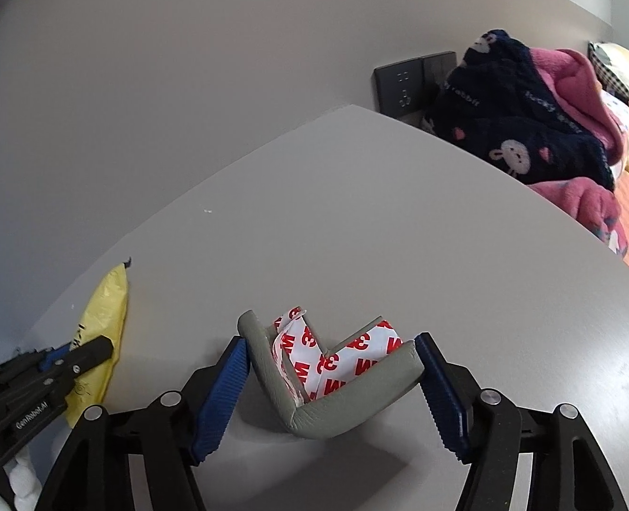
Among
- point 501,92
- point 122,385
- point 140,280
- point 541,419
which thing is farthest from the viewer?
point 501,92

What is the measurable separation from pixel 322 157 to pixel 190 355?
206mm

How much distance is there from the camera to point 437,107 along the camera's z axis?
0.354 meters

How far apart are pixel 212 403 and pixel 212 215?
0.208 m

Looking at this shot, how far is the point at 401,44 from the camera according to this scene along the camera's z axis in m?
0.305

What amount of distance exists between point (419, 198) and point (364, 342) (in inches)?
5.42

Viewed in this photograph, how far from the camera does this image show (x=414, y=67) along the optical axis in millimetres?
333

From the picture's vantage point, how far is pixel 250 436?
0.129 m

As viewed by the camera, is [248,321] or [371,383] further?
[248,321]

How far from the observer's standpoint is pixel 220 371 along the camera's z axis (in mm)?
84

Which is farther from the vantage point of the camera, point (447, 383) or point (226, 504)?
point (226, 504)

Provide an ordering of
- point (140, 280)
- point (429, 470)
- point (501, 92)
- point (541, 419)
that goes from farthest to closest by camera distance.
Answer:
point (501, 92)
point (140, 280)
point (429, 470)
point (541, 419)

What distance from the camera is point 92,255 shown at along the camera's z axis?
0.869 ft

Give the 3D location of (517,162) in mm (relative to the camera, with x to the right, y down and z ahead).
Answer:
(236, -113, 268)

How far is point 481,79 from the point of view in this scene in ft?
0.903

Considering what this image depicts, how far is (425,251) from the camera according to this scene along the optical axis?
0.174 metres

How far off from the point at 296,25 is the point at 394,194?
21.5 cm

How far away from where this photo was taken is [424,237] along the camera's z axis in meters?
0.181

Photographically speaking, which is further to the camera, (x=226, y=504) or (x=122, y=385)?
(x=122, y=385)

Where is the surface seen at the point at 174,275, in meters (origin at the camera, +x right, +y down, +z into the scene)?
(-0.115, 0.015, 0.219)

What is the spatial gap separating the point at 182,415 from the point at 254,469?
83 mm

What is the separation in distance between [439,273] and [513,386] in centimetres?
8.0

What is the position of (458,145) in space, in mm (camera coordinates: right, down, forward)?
(187, -147, 329)
